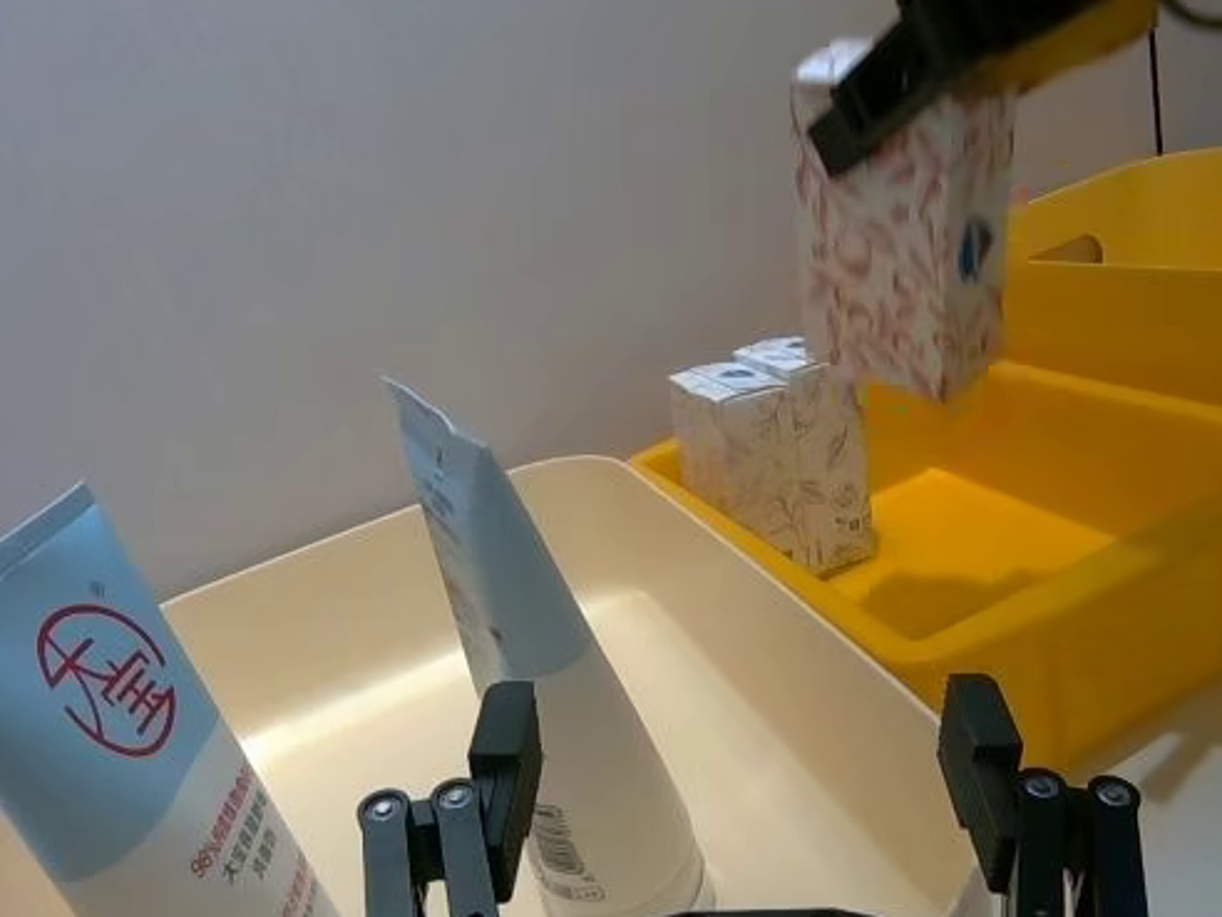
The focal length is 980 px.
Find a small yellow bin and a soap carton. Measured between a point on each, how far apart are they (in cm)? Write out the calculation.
Small yellow bin: pixel (1133, 560), depth ≈ 28.7 cm
Soap carton: pixel (905, 232), depth ≈ 26.3 cm
Offset across the image ≈ 11.5 cm
Depth offset = 28.7 - 26.3 = 2.4 cm
Distance = √(offset across the image² + depth offset²) = √(11.5² + 2.4²) = 11.7 cm
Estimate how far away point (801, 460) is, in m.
0.429
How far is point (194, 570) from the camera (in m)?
0.440
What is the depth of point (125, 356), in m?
0.404
